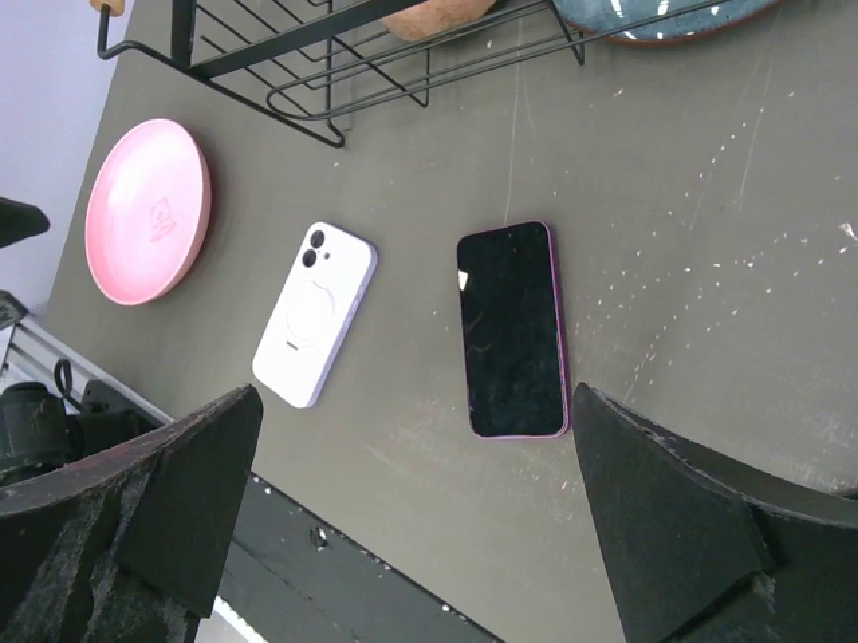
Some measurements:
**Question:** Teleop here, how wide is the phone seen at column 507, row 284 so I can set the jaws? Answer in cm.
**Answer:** Approximately 6.8 centimetres.

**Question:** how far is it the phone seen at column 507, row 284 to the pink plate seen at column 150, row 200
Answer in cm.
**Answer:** Approximately 42.9 centimetres.

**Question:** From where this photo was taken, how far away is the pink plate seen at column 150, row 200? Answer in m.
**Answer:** Approximately 0.572 metres.

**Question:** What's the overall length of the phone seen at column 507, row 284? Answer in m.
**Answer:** Approximately 0.144 metres.

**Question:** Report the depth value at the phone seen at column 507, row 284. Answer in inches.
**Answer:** Approximately 14.3 inches.

